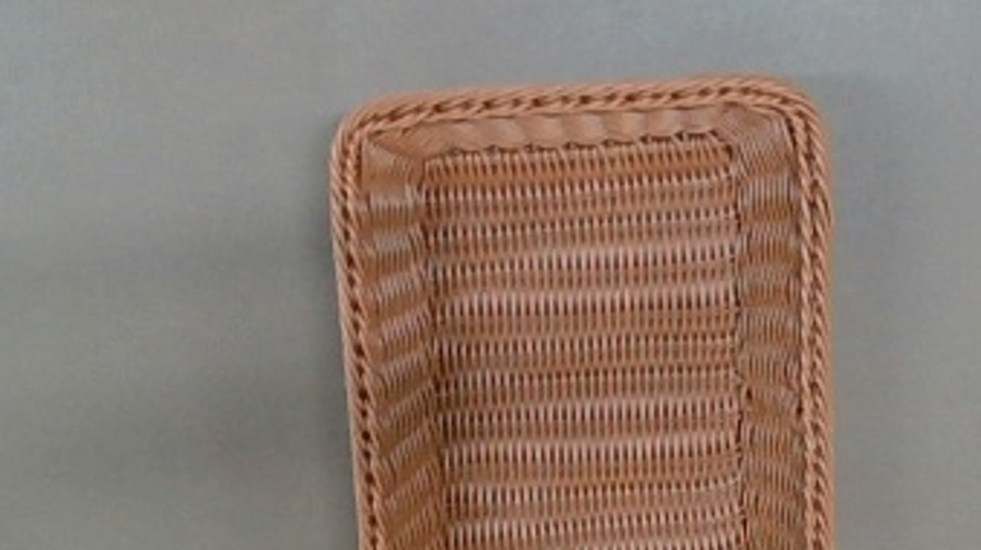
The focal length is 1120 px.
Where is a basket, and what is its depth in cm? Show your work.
Position in the image: (588, 267)
Edges: (355, 419), (829, 394)
Span in the image = √((829 − 355)² + (419 − 394)²) = 475 px
True span ≈ 24.3 cm
Depth = focal length × true span / span in the image = 1120 × 24.3 / 475 = 57.3 cm
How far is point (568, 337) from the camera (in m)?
0.622
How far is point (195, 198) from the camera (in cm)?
61.4
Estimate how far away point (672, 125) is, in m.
0.590
